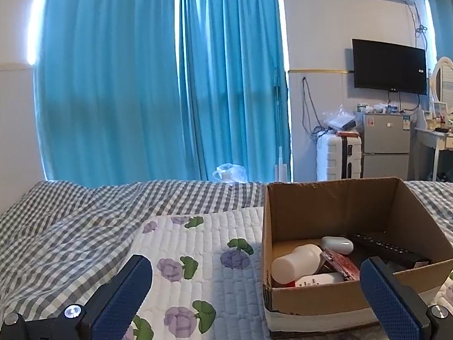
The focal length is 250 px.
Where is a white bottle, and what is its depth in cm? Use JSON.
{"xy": [296, 262], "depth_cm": 27.7}
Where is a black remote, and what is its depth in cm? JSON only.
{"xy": [384, 248], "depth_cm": 31.5}
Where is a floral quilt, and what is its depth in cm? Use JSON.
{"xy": [191, 315], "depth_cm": 26.7}
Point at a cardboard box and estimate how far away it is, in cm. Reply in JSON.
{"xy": [318, 299], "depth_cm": 20.9}
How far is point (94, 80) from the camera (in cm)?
98.8
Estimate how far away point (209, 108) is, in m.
2.153
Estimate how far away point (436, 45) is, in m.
1.585
